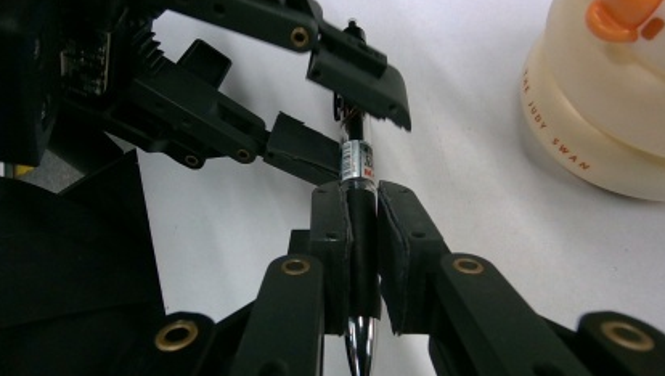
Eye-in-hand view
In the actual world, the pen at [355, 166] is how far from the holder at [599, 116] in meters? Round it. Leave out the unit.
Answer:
0.09
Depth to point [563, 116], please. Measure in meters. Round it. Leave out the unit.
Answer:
0.14
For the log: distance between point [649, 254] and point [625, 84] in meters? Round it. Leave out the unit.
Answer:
0.08
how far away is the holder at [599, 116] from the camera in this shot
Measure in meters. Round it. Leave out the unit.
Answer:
0.12
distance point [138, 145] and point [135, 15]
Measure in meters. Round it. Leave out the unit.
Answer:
0.05
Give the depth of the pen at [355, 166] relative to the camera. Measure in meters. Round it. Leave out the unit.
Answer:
0.10
